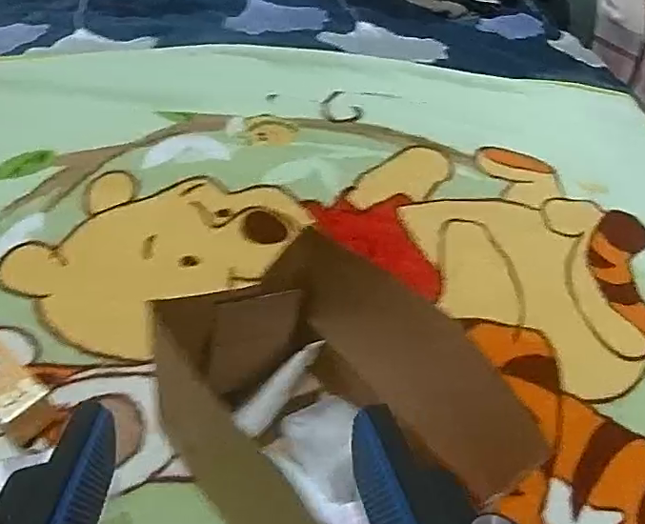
**Distance from the navy quilt at (205, 11) to the orange carton at (10, 378)? Tell me briefly.**
Approximately 35.0 in.

**distance from camera to the orange carton at (10, 378)? Tell me briefly.**
16.8 in or so.

**Depth check: which is nearer the camera, the spot at (23, 373) or the navy quilt at (205, 11)? Answer in a sentence.**
That would be the spot at (23, 373).

**Determine the distance from the spot at (23, 373) to the spot at (614, 351). Answer in a sentence.**
I'd say 23.3 in.

**Which of the spot at (449, 156) and the spot at (391, 515) is at the greater distance from the camera? Answer in a sentence.**
The spot at (449, 156) is the farther one.

**Which has the larger depth value, the spot at (534, 487) or the spot at (614, 351)? Answer in a sentence.**
The spot at (614, 351), it's more distant.

**what is distance of the spot at (319, 159) to the camera
Tell me briefly.**
Close to 29.5 in.

